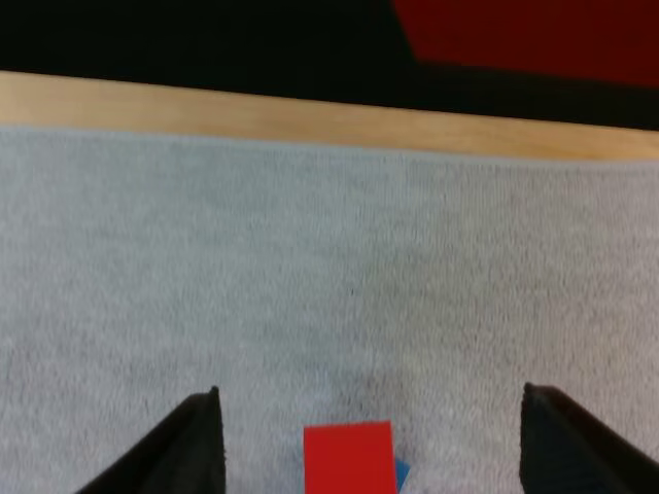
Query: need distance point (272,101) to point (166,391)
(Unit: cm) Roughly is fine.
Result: 21
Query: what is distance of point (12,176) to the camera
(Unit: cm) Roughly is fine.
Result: 41
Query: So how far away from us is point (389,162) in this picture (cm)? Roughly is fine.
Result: 42
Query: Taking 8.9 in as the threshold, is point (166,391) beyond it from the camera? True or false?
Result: True
